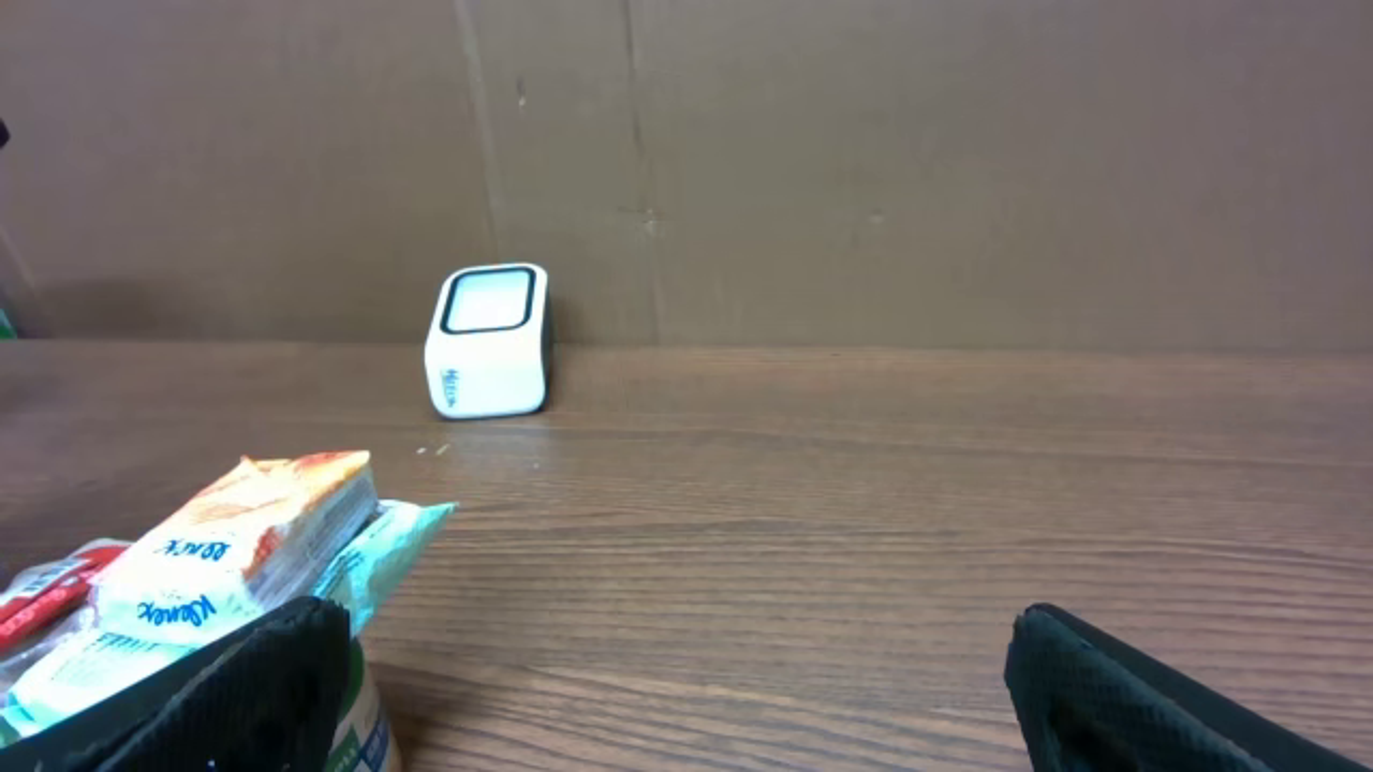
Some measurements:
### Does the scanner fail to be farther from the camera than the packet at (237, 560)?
No.

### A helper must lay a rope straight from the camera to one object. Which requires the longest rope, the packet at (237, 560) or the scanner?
The scanner.

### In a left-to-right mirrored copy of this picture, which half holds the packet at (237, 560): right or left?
Right.

